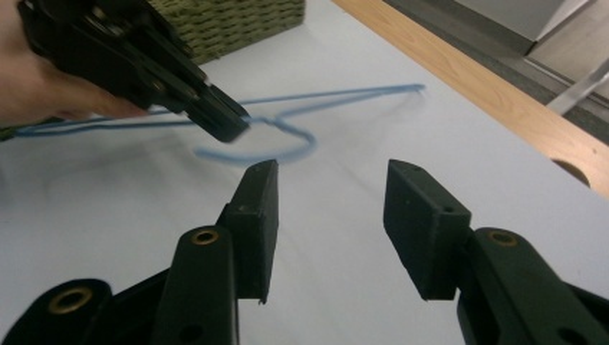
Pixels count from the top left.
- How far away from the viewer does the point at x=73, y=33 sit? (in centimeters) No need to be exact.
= 16
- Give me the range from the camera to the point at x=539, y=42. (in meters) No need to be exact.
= 1.38
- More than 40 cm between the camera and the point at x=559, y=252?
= Nope.
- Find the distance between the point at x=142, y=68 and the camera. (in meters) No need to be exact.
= 0.18
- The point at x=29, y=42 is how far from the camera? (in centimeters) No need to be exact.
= 17
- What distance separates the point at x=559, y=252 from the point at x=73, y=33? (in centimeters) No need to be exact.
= 38
